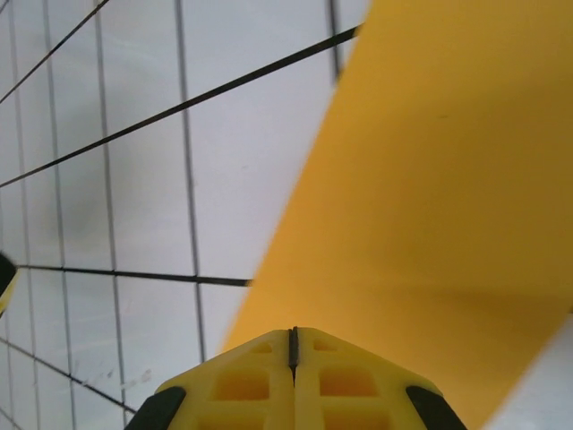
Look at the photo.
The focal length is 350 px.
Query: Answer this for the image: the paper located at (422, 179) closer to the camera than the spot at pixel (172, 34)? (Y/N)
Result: Y.
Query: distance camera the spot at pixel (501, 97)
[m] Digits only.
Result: 0.105
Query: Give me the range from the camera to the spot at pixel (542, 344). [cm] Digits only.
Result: 10.1
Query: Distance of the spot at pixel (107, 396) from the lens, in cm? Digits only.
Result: 28.3
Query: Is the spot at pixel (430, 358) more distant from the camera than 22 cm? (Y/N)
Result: N.
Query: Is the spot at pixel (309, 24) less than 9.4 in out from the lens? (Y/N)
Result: Y.
